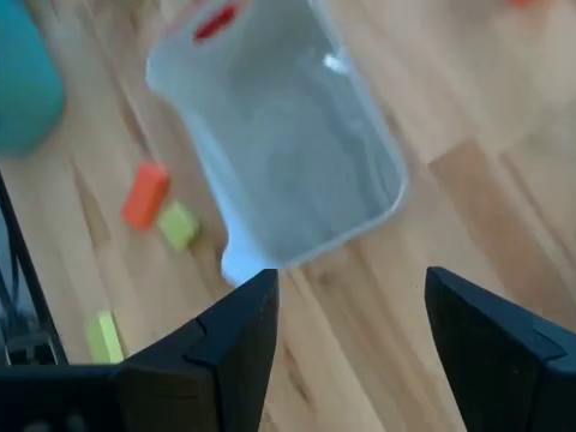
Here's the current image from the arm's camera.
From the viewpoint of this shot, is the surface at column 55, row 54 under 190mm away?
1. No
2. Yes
1
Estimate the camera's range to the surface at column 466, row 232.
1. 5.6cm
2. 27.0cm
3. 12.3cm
2
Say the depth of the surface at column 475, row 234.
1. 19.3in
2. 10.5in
2
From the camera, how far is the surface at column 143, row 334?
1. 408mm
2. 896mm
1
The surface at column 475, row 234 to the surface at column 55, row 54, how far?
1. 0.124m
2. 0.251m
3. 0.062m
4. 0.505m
4
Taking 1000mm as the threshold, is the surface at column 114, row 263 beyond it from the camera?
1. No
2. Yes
1
